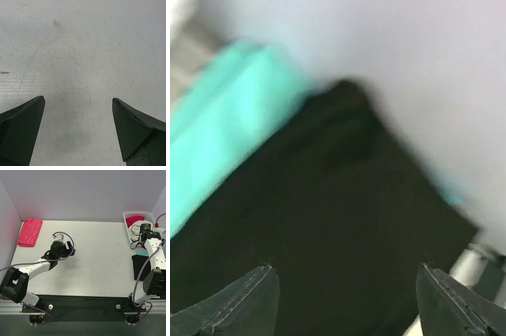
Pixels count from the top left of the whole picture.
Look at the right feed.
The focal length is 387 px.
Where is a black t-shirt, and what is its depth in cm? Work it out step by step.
Position in the image: (321, 204)
Edges: (229, 175), (413, 320)
Apparent size = sqrt((413 - 229)**2 + (320 - 175)**2) = 234 px
Actual size ~ 19.2 cm
Distance from the camera = focal length * actual size / apparent size = 387 * 19.2 / 234 = 31.8 cm
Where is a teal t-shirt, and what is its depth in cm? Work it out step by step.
Position in the image: (203, 145)
Edges: (172, 112), (231, 170)
Apparent size = sqrt((231 - 172)**2 + (170 - 112)**2) = 83 px
Actual size ~ 6.3 cm
Distance from the camera = focal length * actual size / apparent size = 387 * 6.3 / 83 = 29.4 cm
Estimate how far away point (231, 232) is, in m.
0.28
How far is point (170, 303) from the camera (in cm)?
26.8
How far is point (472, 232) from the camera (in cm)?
36.9
